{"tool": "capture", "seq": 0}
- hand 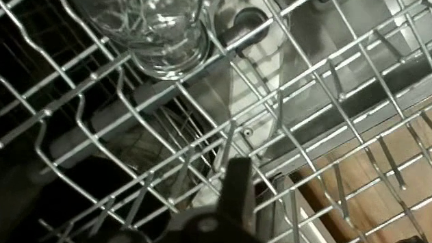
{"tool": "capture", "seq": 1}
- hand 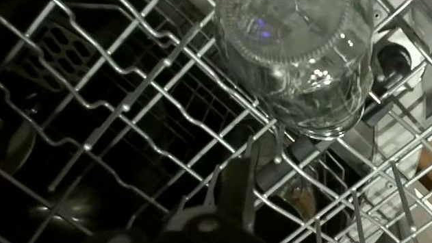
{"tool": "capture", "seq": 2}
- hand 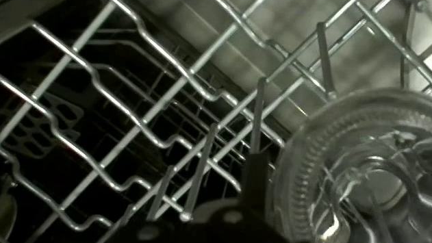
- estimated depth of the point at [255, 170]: 14.3 cm
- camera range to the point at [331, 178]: 15.1 cm
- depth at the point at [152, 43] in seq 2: 27.2 cm
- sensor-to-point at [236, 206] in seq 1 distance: 12.7 cm
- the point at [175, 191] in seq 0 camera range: 43.9 cm
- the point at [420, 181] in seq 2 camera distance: 14.7 cm
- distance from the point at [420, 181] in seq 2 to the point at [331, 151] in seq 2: 2.9 cm
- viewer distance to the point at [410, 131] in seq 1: 37.9 cm
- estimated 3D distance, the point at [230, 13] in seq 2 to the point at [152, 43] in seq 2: 4.5 cm
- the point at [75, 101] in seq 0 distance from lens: 42.5 cm
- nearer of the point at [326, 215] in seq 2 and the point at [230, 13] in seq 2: the point at [326, 215] in seq 2
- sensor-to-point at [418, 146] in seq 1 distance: 41.9 cm
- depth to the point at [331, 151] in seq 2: 15.2 cm
